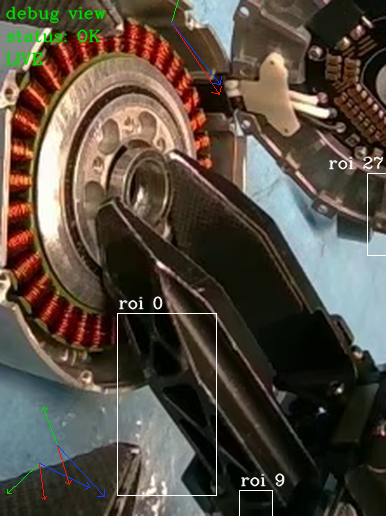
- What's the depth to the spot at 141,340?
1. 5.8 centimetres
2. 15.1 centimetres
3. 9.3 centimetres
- 2
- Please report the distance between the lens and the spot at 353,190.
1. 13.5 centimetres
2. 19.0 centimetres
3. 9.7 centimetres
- 2
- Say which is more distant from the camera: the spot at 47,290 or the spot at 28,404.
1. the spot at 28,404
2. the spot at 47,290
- 1
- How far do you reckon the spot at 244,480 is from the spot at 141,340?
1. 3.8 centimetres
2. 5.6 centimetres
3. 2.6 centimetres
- 1
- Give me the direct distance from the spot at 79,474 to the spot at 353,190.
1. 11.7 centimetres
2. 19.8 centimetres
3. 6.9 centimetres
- 1
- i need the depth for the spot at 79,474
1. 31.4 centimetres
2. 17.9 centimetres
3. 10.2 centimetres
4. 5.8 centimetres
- 3
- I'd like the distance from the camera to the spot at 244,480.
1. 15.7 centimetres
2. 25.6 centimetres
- 1
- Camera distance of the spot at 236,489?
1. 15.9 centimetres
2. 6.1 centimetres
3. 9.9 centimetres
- 1
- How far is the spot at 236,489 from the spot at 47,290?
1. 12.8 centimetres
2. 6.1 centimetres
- 2
